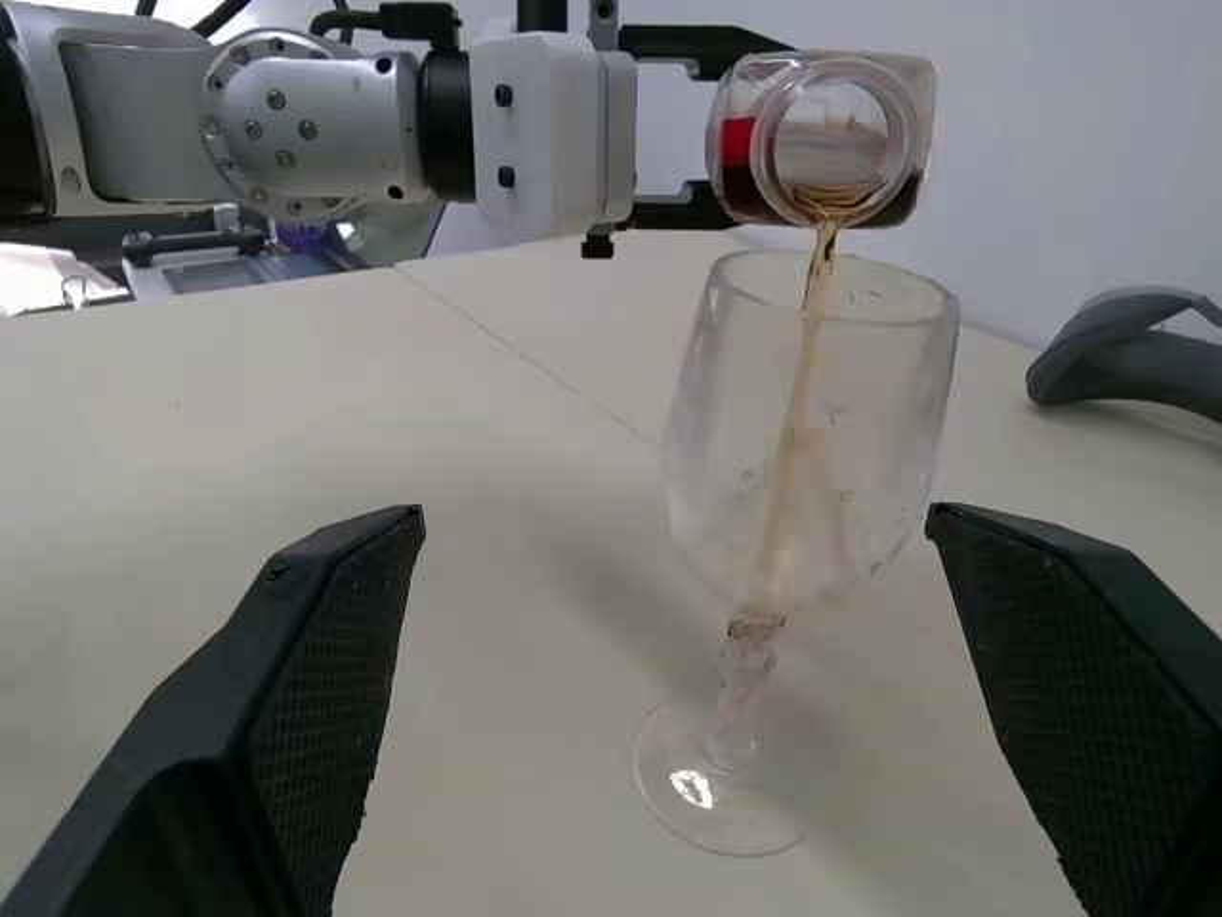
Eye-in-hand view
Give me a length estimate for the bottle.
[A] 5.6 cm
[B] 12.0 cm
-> A
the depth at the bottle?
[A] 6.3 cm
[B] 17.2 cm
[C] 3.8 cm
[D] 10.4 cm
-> B
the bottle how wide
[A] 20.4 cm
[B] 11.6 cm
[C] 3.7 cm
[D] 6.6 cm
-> C
